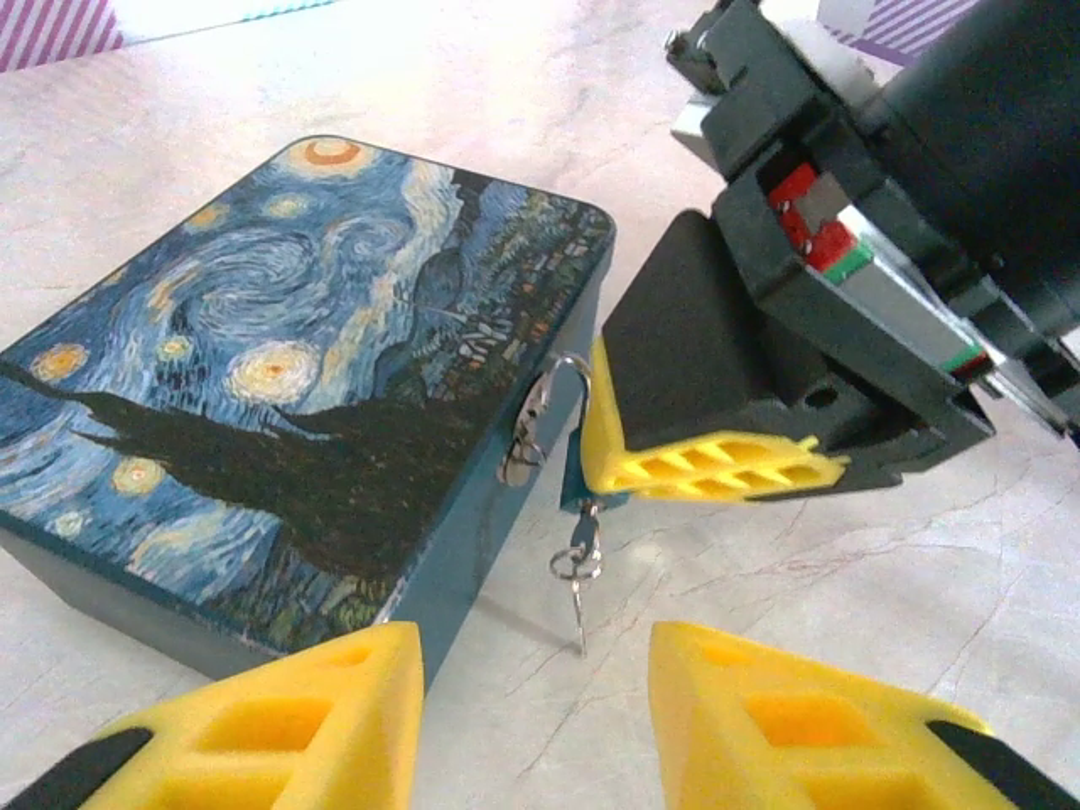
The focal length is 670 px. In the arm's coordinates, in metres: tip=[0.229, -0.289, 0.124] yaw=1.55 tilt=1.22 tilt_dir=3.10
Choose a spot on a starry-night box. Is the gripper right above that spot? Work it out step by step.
Starry-night box: pixel (255, 407)
Going straight down, the gripper lands: below the image
Error right in the image ≈ -0.068 m
Error up in the image ≈ 0.076 m
Image right, in the arm's axes = (cos(yaw), sin(yaw)) = (cos(1.55), sin(1.55)) = (0.021, 1.000)
Image up, in the arm's axes = (-sin(yaw), cos(yaw)) = (-1.000, 0.021)
Move = error right · image right + error up · image up = -0.068 · (0.021, 1.000) + 0.076 · (-1.000, 0.021) = (-0.077, -0.066) m
Target = tip + move = (0.229, -0.289) + (-0.077, -0.066) = (0.152, -0.355) m
Length of the move = √((-0.077)² + (-0.066)²) = 0.101 m
Lined up (within 0.02 m)? 0.101 ≥ 0.02, so no
